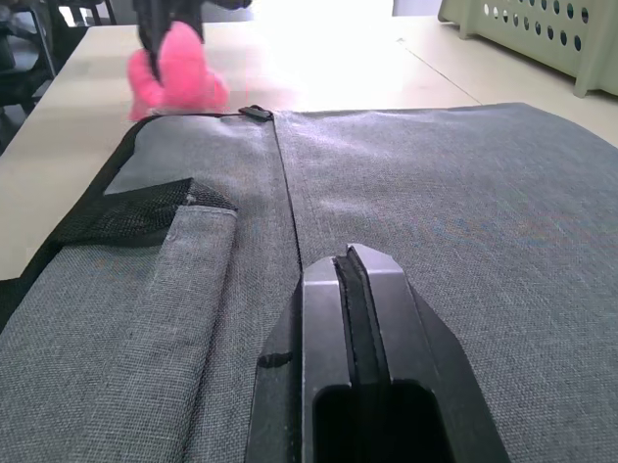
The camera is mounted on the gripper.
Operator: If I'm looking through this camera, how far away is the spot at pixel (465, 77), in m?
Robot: 0.380
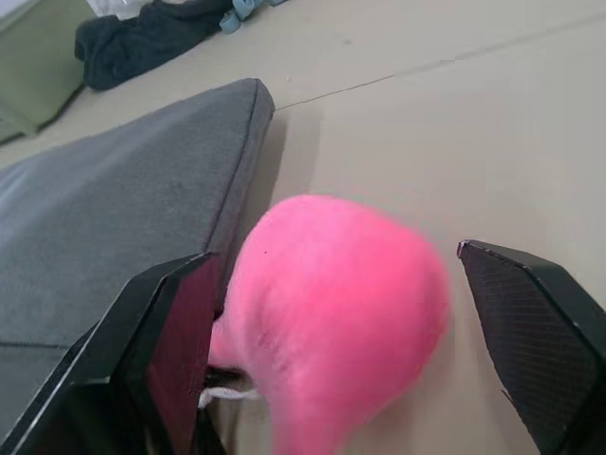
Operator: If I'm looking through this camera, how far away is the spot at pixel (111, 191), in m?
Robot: 0.195
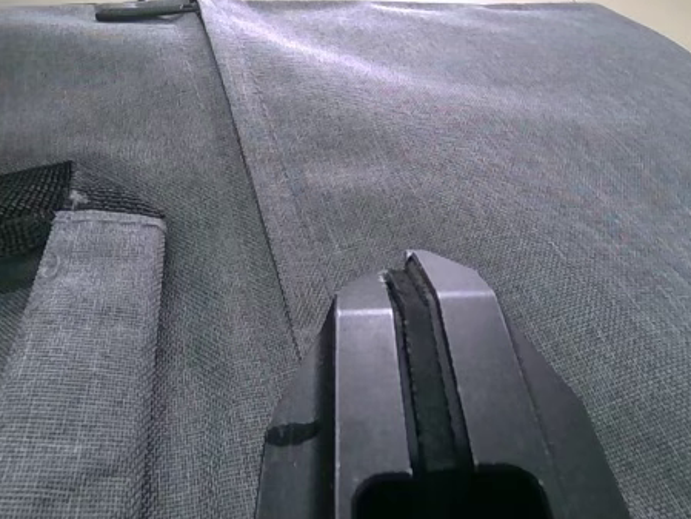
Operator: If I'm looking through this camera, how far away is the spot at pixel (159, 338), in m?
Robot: 0.113
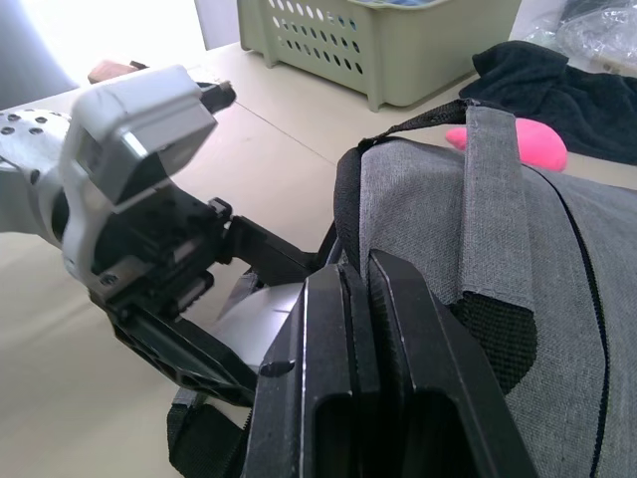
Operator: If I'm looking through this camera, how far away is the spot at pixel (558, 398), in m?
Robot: 0.094
